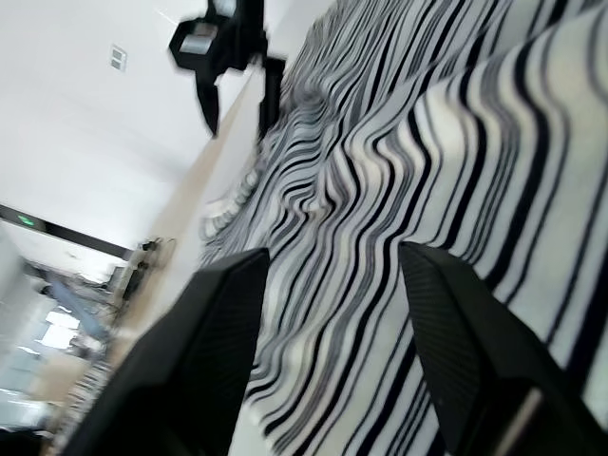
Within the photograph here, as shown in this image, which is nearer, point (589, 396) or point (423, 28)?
point (589, 396)

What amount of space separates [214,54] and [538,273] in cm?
31.6

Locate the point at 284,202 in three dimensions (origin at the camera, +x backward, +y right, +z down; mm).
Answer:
(-272, -29, -39)

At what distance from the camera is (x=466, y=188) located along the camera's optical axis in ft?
0.45

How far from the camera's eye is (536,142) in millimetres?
119

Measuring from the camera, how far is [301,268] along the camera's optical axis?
214mm

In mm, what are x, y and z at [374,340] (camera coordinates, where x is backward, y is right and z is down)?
(-143, 30, 48)

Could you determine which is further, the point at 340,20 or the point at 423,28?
the point at 340,20

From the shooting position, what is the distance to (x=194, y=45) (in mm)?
276

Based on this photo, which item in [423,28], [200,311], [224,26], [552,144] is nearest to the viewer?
[200,311]

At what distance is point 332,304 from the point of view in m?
0.18

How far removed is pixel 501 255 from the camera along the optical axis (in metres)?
0.12

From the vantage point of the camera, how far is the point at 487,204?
128 mm

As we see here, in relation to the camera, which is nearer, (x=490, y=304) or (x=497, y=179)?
(x=490, y=304)

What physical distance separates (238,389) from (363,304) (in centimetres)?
9.8

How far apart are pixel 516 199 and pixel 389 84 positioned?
0.460 feet

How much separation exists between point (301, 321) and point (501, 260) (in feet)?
0.40

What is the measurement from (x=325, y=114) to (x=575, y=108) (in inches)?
8.19

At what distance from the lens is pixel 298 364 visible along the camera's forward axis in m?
0.17

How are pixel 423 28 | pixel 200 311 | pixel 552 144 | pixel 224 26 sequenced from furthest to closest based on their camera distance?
pixel 224 26 → pixel 423 28 → pixel 552 144 → pixel 200 311

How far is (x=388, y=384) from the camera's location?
128 mm

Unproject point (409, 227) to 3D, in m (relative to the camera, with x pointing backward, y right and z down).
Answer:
(-0.156, 0.051, -0.009)

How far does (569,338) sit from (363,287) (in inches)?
3.60
